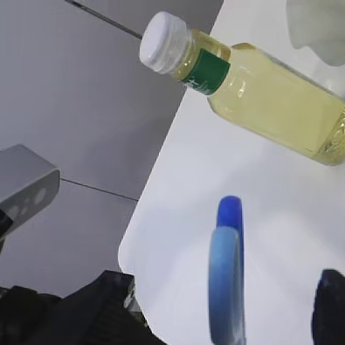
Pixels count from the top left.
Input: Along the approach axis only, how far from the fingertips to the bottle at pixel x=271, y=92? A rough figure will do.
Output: 10 inches
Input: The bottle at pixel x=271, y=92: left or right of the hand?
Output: right
